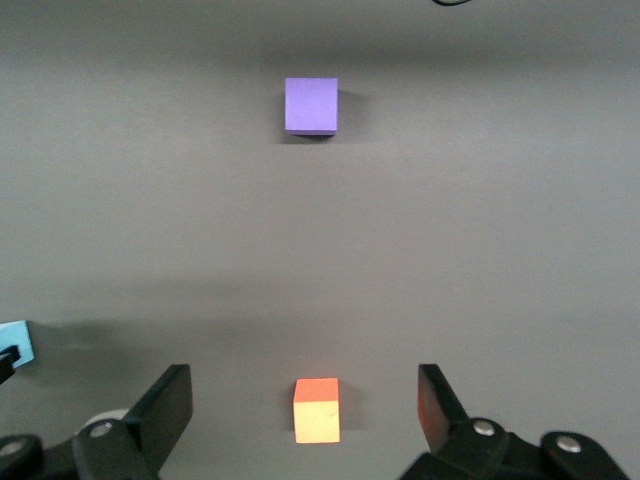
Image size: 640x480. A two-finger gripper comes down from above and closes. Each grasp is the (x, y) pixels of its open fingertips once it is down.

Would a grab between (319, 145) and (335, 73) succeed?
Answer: Yes

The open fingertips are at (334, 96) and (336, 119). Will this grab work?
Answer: No

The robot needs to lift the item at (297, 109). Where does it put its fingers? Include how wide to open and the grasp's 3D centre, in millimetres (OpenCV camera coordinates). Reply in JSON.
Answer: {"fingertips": [[280, 108], [344, 109]], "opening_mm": 80, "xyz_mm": [-12, -165, 481]}

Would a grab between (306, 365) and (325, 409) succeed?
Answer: No

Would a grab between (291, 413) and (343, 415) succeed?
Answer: Yes

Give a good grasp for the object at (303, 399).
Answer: [[289, 408], [344, 406]]

